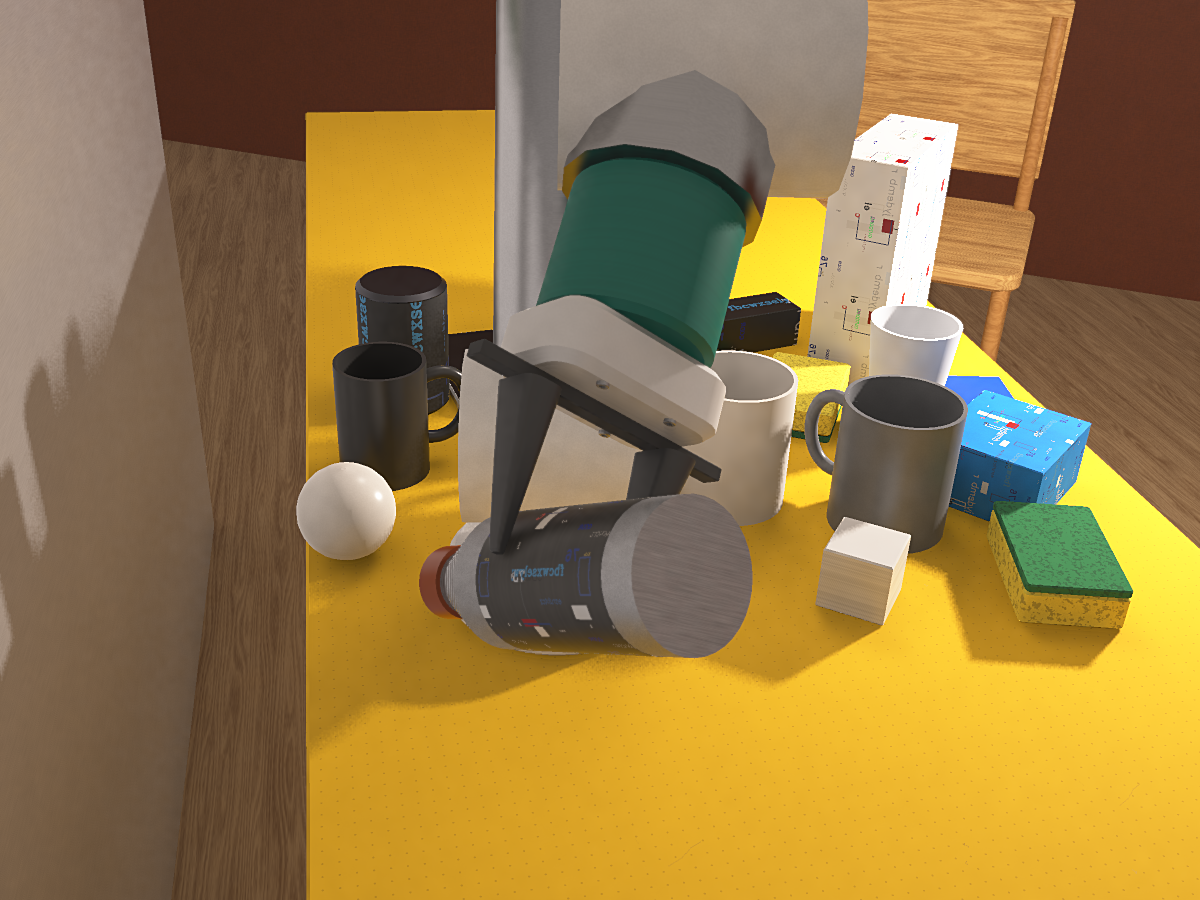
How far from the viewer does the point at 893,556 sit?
0.81m

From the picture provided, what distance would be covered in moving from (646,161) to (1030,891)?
1.371ft

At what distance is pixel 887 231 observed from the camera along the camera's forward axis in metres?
1.05

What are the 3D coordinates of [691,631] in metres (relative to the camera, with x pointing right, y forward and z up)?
(0.029, 0.396, -0.057)

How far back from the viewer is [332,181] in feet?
5.22

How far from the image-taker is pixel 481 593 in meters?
0.45

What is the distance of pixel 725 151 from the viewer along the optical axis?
0.47 meters

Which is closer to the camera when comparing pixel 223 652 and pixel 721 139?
pixel 721 139

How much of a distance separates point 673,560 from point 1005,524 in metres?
0.55

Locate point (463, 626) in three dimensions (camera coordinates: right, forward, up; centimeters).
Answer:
(-8.7, 80.3, -11.3)

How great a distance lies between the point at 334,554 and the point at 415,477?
128 mm

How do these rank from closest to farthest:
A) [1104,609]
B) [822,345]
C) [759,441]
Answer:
[1104,609] < [759,441] < [822,345]

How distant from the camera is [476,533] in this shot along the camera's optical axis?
1.529 feet

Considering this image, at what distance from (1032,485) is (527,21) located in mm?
489

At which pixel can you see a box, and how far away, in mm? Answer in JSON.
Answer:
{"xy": [880, 234], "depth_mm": 1057}

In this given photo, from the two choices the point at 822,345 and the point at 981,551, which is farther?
the point at 822,345

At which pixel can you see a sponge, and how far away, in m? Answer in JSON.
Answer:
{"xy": [1058, 565], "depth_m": 0.833}

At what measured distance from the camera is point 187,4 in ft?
13.05

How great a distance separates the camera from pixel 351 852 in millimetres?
637
